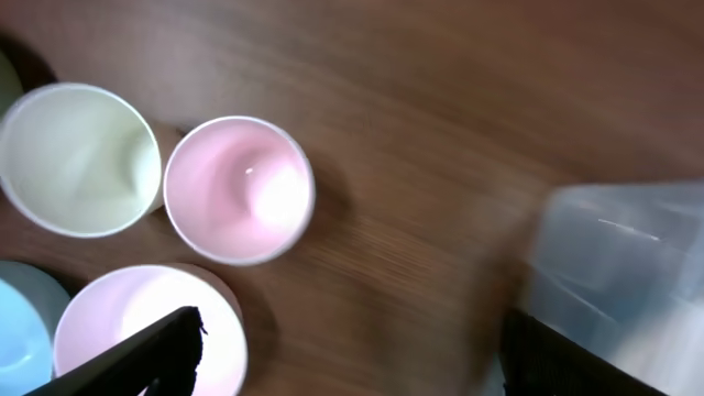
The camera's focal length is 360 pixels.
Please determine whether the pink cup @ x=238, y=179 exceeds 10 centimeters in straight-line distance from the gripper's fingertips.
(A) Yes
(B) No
A
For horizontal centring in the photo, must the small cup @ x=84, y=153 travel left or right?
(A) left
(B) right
B
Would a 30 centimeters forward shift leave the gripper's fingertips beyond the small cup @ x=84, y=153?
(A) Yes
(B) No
A
